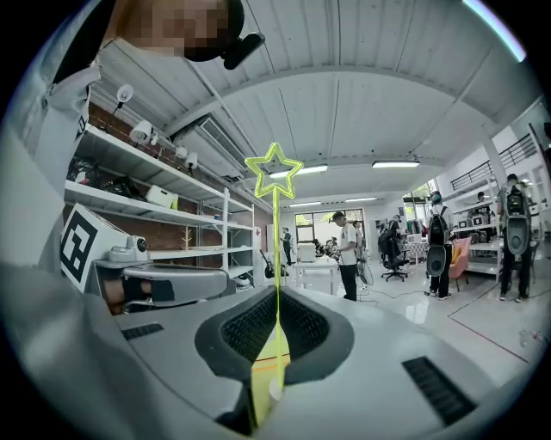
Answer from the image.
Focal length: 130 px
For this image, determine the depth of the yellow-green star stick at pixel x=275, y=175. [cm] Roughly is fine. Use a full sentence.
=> The yellow-green star stick at pixel x=275, y=175 lies at roughly 273 cm from the camera.
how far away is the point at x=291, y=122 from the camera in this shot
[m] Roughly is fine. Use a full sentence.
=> From the viewpoint of this photo, the point at x=291, y=122 is 1.82 m away.
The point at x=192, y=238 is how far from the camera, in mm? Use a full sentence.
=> The point at x=192, y=238 appears at a camera distance of 2030 mm.
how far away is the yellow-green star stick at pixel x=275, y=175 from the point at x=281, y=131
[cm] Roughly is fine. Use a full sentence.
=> The Euclidean distance from the point at x=281, y=131 to the yellow-green star stick at pixel x=275, y=175 measures 92 cm.
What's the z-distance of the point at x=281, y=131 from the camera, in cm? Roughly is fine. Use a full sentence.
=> The range from the camera to the point at x=281, y=131 is 202 cm.
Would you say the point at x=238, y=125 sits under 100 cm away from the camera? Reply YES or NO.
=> NO
